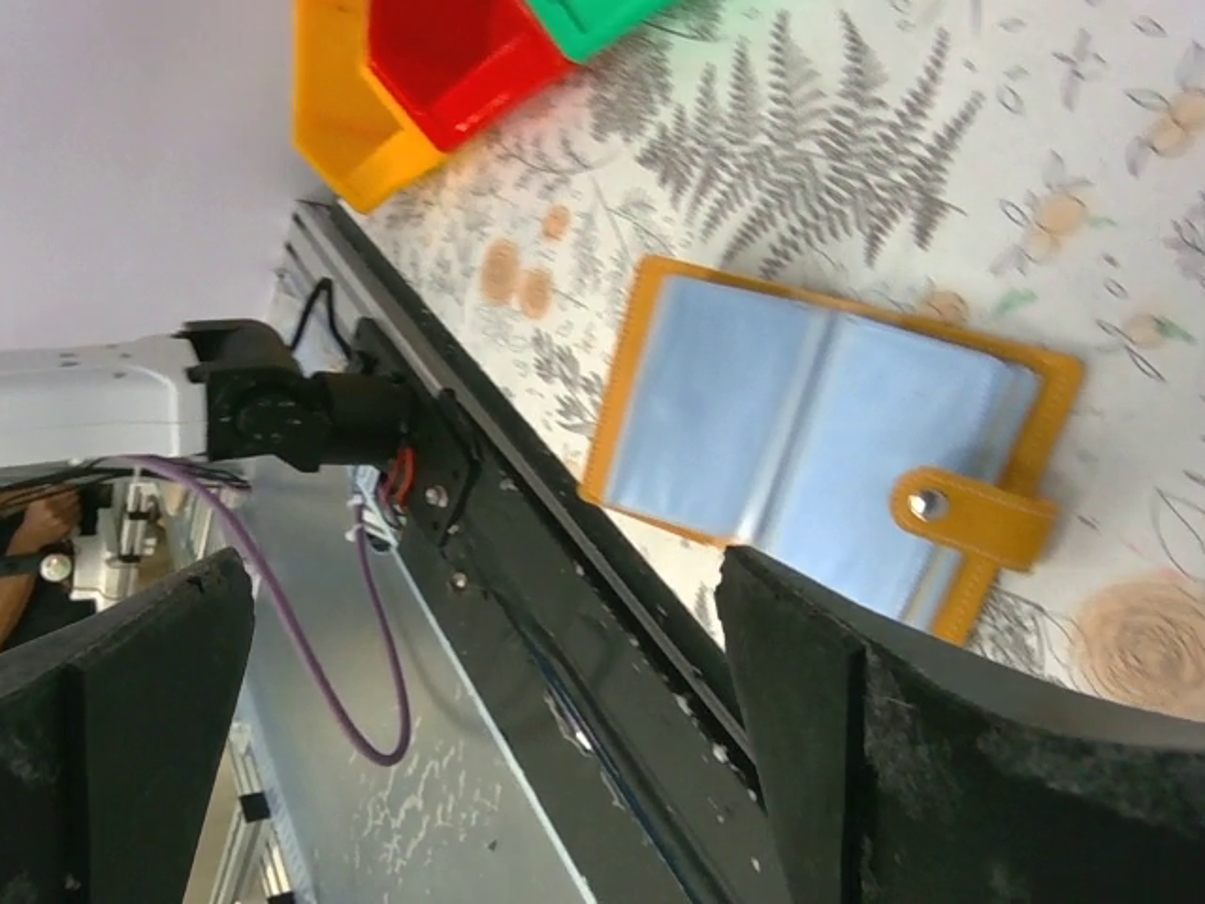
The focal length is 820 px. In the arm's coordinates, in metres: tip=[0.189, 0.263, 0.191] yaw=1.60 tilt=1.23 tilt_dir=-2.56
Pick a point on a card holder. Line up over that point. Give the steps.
Card holder: at (829, 432)
Where the gripper would land: (943, 536)
Error right in the picture ≈ -0.046 m
Error up in the picture ≈ 0.035 m
Picture right, in the arm's axes = (cos(yaw), sin(yaw)) = (cos(1.60), sin(1.60)) = (-0.029, 1.000)
Picture up, in the arm's axes = (-sin(yaw), cos(yaw)) = (-1.000, -0.029)
Move = error right * picture right + error up * picture up = -0.046 * (-0.029, 1.000) + 0.035 * (-1.000, -0.029) = (-0.034, -0.047) m
Target = tip + move = (0.189, 0.263) + (-0.034, -0.047) = (0.155, 0.216) m
Length of the move = sqrt((-0.034)^2 + (-0.047)^2) = 0.058 m
Lined up to begin with (within 0.02 m)? 0.058 >= 0.02, so no
